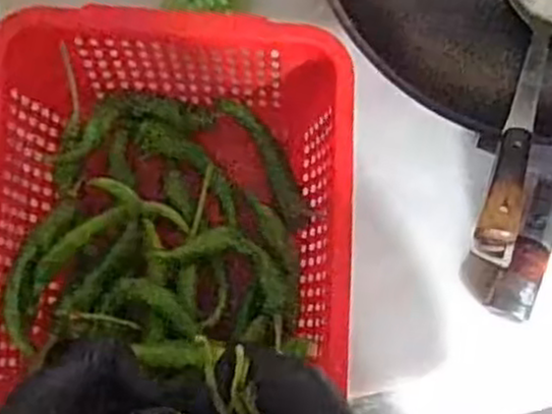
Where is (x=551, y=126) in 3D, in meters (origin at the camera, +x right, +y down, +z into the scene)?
(0.216, -0.063, 0.579)

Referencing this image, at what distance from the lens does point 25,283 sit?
501 mm

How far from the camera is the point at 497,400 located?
591 mm

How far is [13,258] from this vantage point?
501mm

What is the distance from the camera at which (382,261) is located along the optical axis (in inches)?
23.11

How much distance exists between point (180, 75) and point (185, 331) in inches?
7.18

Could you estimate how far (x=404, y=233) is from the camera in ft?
1.917

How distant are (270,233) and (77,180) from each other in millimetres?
139

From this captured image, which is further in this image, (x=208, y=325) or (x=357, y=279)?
(x=357, y=279)

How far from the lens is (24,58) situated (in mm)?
507

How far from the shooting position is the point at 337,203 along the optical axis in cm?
48.5

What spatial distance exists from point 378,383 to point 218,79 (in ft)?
0.837

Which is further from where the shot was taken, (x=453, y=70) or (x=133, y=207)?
(x=453, y=70)

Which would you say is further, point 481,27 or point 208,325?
point 481,27

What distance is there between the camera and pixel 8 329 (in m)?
0.488

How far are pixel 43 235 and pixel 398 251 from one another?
0.258 m

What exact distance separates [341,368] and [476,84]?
253mm

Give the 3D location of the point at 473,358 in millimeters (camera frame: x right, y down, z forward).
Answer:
(169, 130, 624)

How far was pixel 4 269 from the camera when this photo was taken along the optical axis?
0.494 m

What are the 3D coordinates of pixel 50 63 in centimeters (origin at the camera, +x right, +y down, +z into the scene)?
(-14.4, -9.2, 51.5)

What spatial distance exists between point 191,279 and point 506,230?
8.99 inches
